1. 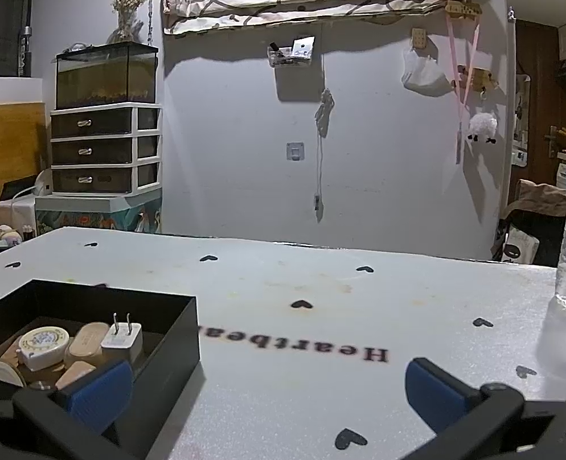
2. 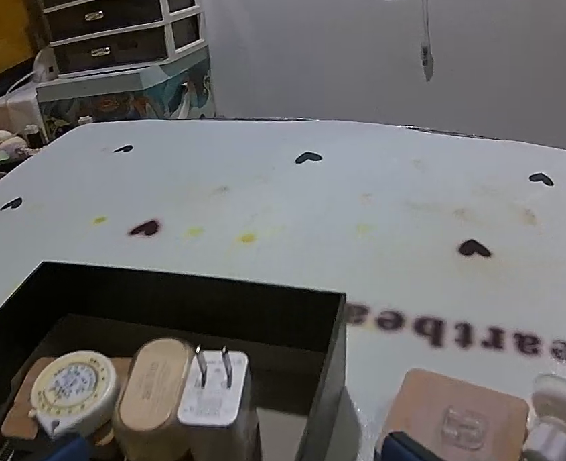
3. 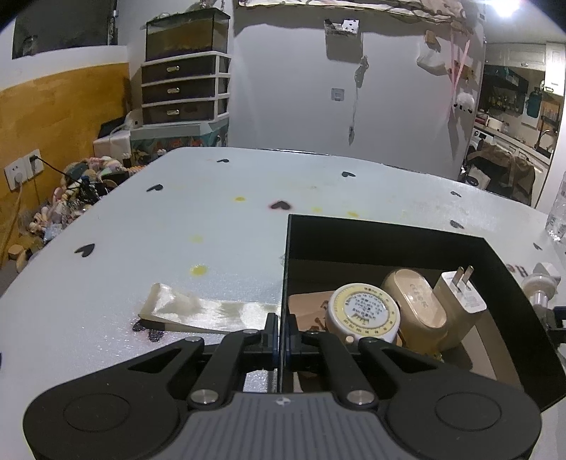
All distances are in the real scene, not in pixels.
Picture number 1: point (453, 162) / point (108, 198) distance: 100.4 cm
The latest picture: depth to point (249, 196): 36.8 cm
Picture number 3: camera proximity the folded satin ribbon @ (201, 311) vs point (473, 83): the folded satin ribbon @ (201, 311)
